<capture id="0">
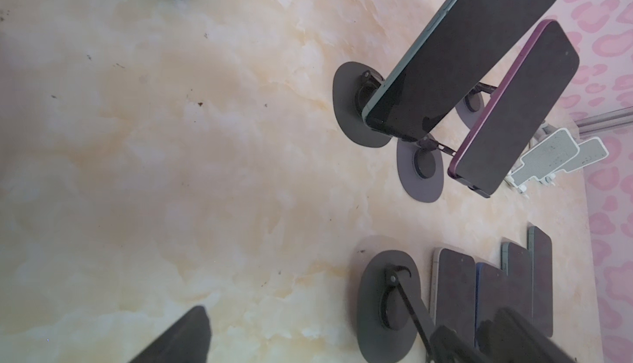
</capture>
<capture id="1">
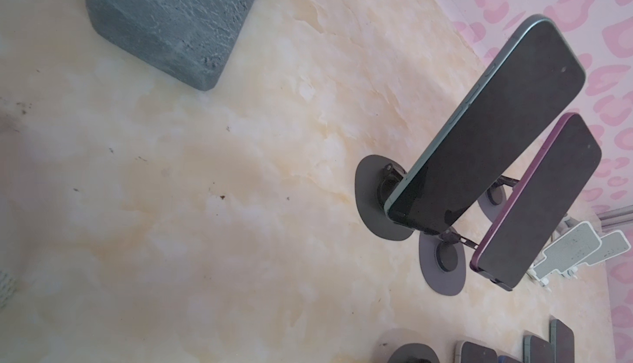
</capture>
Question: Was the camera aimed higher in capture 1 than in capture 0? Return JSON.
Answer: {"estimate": "yes"}

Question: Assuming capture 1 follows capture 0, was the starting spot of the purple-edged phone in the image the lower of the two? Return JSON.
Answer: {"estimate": "no"}

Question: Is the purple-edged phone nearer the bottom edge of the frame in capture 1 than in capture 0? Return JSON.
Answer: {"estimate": "yes"}

